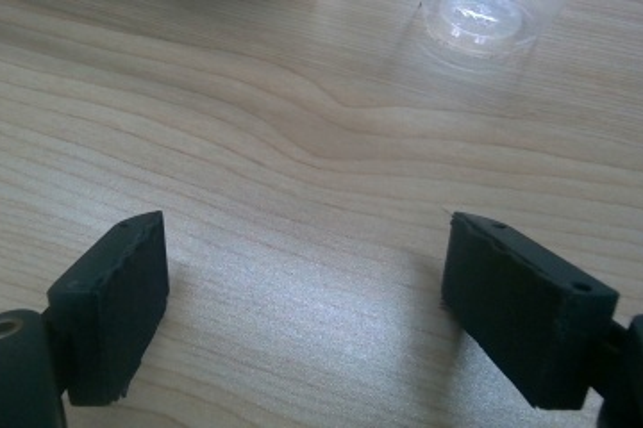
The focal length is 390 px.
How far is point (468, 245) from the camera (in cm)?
8.1
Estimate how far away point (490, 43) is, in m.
0.15
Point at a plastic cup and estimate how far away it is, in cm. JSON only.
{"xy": [486, 29], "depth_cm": 15.6}
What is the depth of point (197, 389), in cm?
9.3
